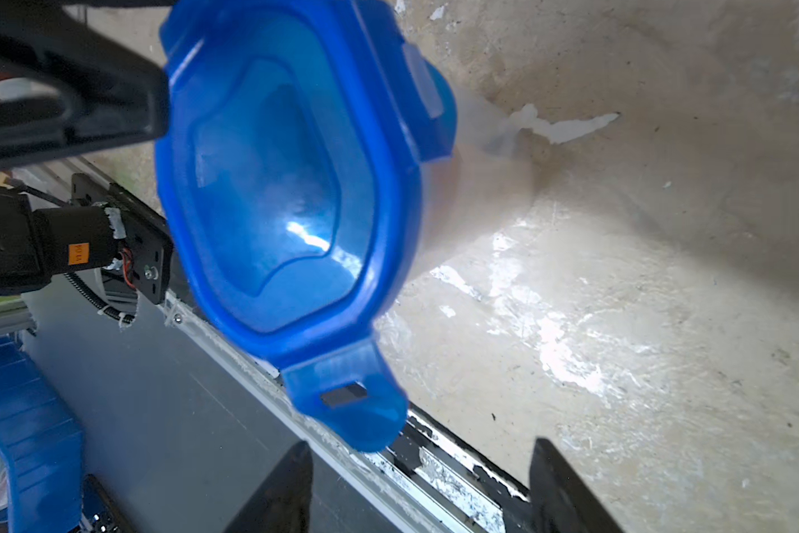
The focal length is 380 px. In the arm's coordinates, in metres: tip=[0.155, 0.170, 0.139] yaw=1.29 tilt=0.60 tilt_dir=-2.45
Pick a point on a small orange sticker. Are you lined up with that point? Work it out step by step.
Small orange sticker: at (79, 254)
Going straight down, the gripper lands at: (540, 314)
Gap right in the picture ≈ -0.440 m
Gap up in the picture ≈ 0.003 m
Picture right, in the arm's axes = (cos(yaw), sin(yaw)) = (cos(1.29), sin(1.29)) = (0.277, 0.961)
Picture up, in the arm's axes = (-sin(yaw), cos(yaw)) = (-0.961, 0.277)
Move = gap right · picture right + gap up · picture up = -0.440 · (0.277, 0.961) + 0.003 · (-0.961, 0.277) = (-0.125, -0.422) m
Target = tip + move = (0.155, 0.170) + (-0.125, -0.422) = (0.030, -0.252) m
Distance to move = √((-0.125)² + (-0.422)²) = 0.440 m
Lined up (within 0.02 m)? 0.440 ≥ 0.02, so no
